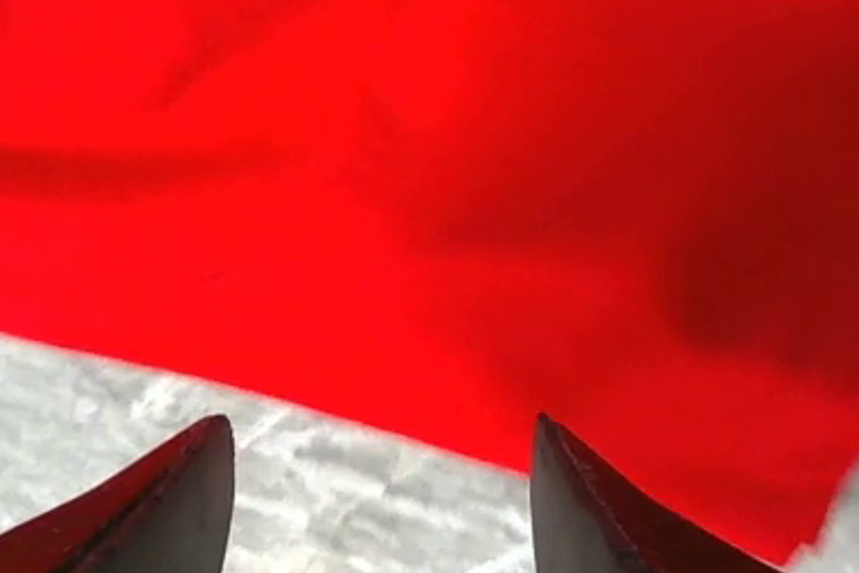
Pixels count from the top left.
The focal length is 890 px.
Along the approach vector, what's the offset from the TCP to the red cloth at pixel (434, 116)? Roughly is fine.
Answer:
About 6 centimeters
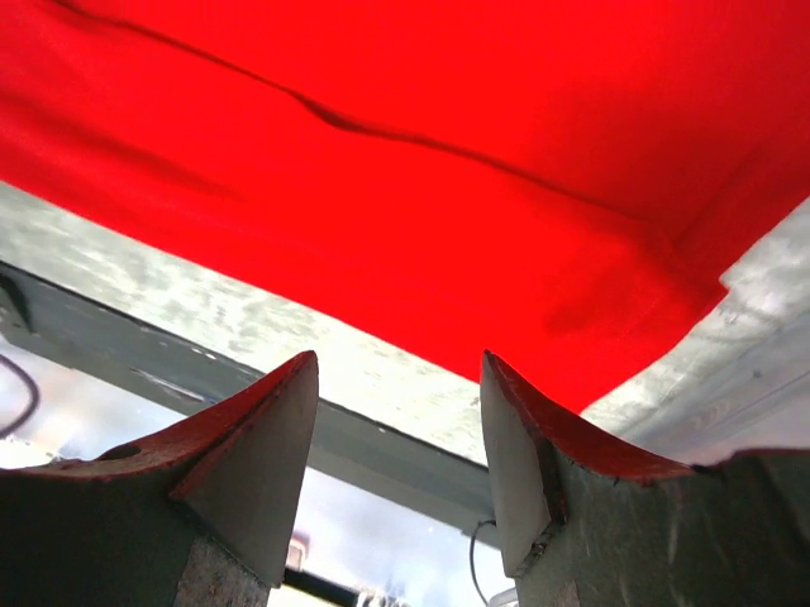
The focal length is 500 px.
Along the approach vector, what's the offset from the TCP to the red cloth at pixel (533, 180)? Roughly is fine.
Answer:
About 6 centimeters
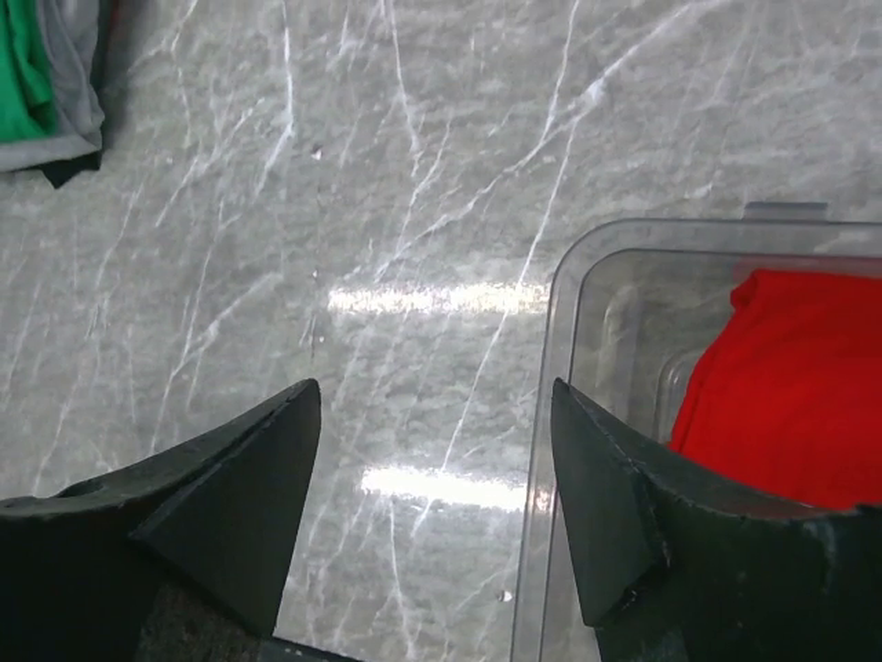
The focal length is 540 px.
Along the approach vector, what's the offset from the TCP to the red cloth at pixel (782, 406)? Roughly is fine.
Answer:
About 8 centimeters
